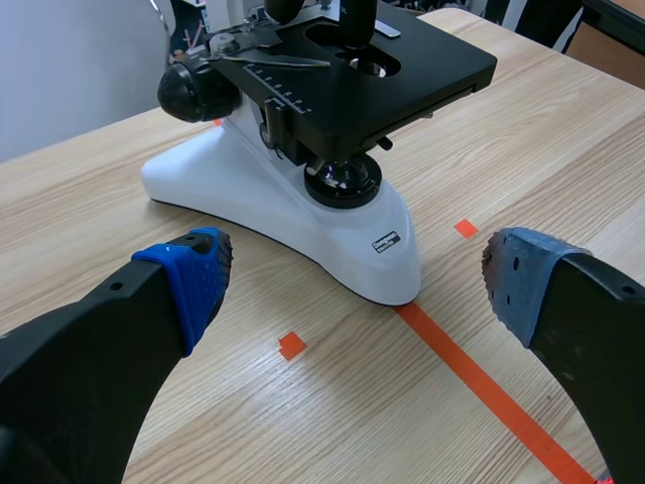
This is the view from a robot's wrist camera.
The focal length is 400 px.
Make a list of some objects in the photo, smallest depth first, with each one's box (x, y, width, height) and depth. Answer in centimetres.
1. white and black microscope: [141, 0, 356, 306], 21.8 cm
2. orange tape strip: [396, 302, 200, 182], 28.5 cm
3. orange tape square: [279, 332, 28, 29], 32.7 cm
4. orange tape square: [455, 219, 24, 20], 40.7 cm

